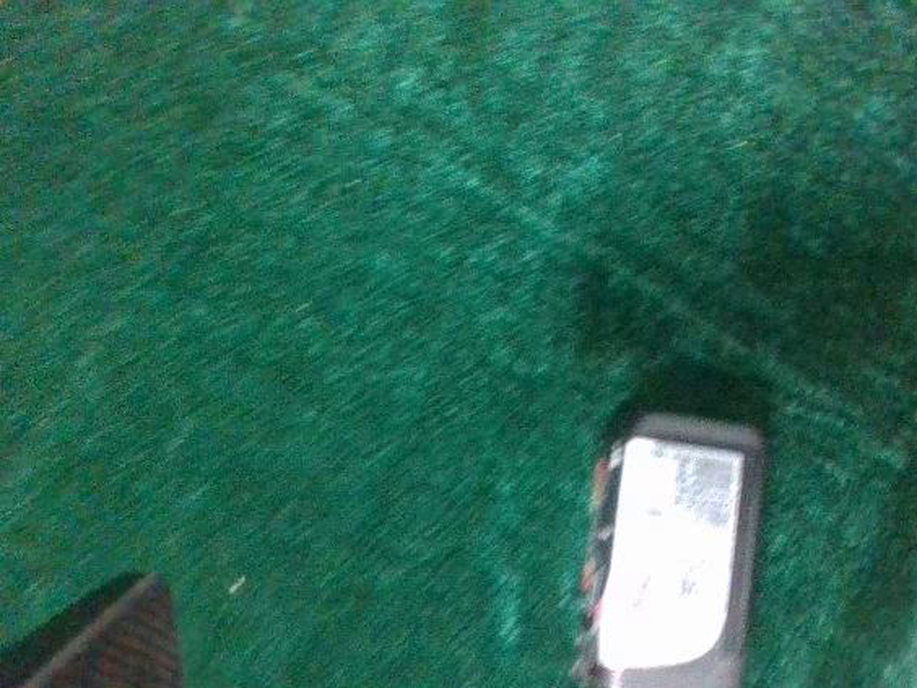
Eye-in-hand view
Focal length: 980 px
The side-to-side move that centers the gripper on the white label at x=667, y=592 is 4 centimetres right.
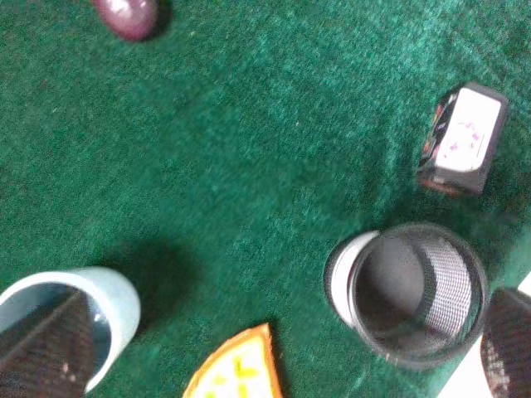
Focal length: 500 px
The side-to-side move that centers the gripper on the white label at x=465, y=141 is 14 centimetres right.
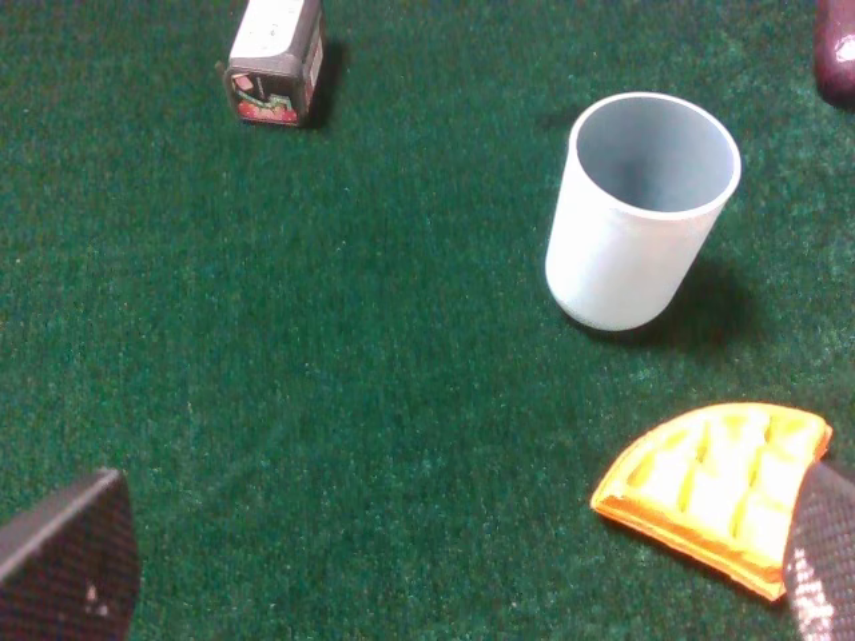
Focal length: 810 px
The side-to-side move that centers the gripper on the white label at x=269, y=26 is 10 centimetres left.
